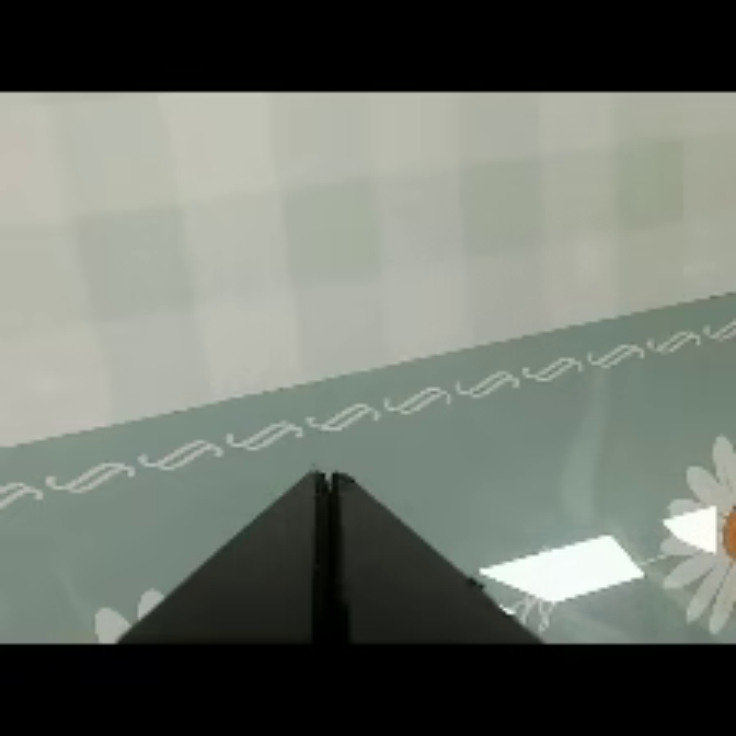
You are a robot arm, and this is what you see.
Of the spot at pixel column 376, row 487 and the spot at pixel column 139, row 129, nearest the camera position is the spot at pixel column 139, row 129.
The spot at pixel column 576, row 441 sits thirty-eight centimetres from the camera.
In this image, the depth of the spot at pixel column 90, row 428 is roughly thirty centimetres.
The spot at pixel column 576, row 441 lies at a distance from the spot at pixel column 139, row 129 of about twenty-four centimetres.
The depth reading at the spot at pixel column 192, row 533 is thirty-three centimetres.
